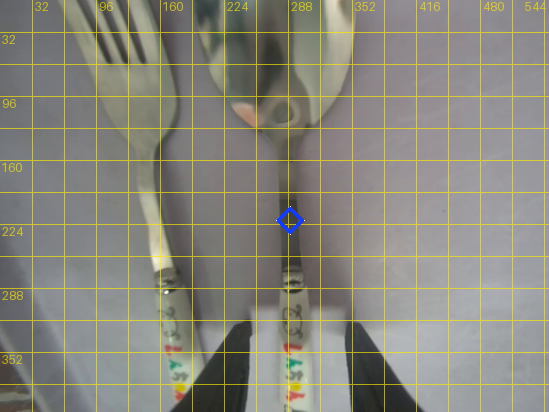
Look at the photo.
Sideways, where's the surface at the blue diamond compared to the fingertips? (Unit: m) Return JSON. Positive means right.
{"right_m": -0.002}
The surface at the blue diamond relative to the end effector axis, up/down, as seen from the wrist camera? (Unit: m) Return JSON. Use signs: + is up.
{"up_m": 0.049}
